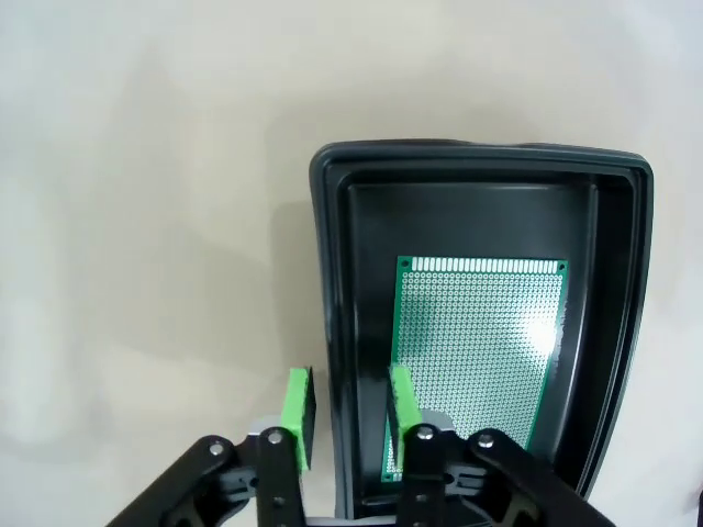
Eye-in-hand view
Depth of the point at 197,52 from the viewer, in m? About 0.136 metres
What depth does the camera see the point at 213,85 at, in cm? About 14.0 centimetres
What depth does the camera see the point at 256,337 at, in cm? About 16.6 centimetres
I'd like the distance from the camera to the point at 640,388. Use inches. About 7.4 inches
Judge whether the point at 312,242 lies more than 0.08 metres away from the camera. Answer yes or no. Yes
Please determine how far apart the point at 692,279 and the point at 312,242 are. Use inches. About 8.7 inches
